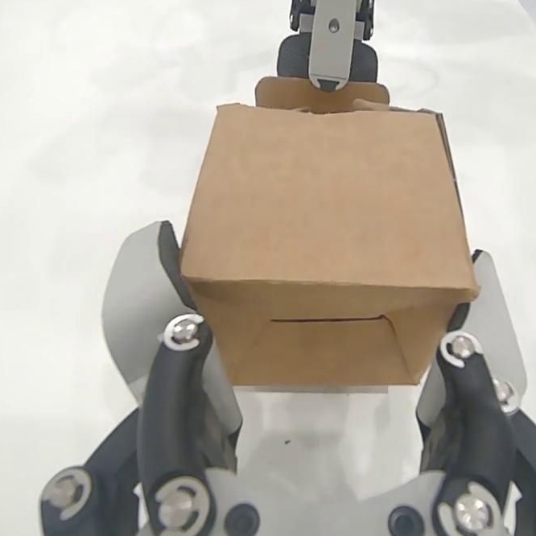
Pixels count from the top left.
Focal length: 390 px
<question>Judging by the image, how wide do you think the carton is?</question>
<answer>81 mm</answer>
<question>Estimate depth: the carton.</question>
<answer>119 mm</answer>
